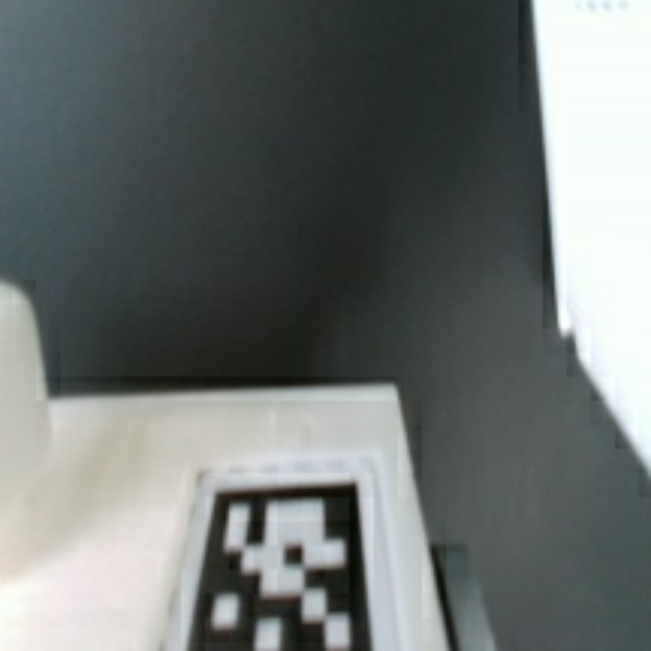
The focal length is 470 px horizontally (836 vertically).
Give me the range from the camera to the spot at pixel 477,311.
4.4 inches.
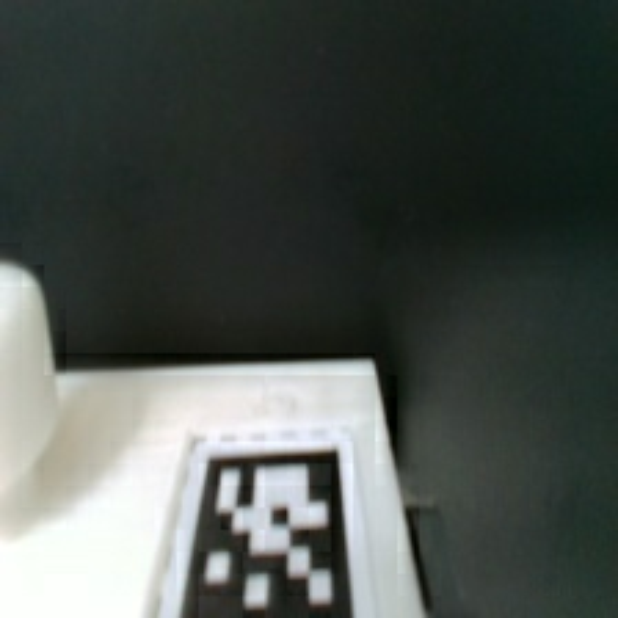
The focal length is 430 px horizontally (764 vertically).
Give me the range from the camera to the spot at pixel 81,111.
3.0 inches.
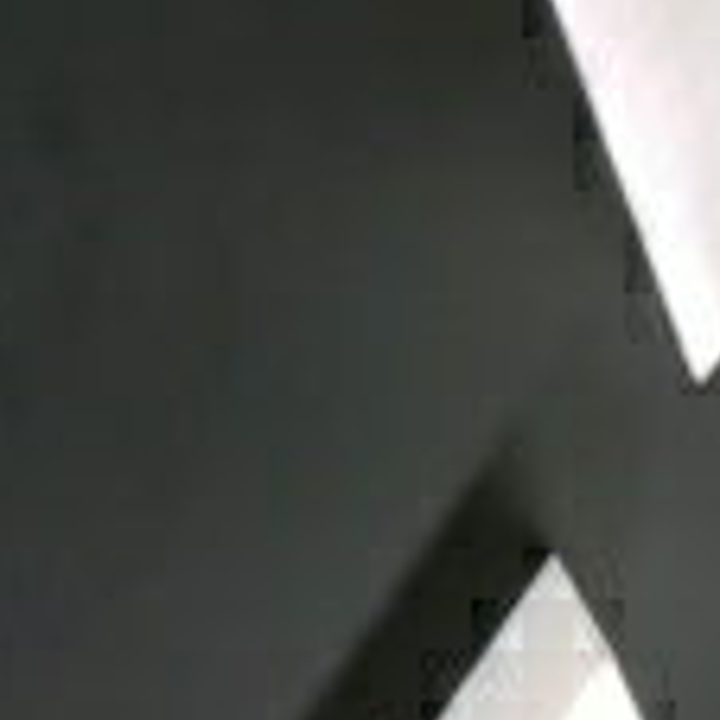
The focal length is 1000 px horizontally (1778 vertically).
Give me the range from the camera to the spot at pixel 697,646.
8.5 inches.
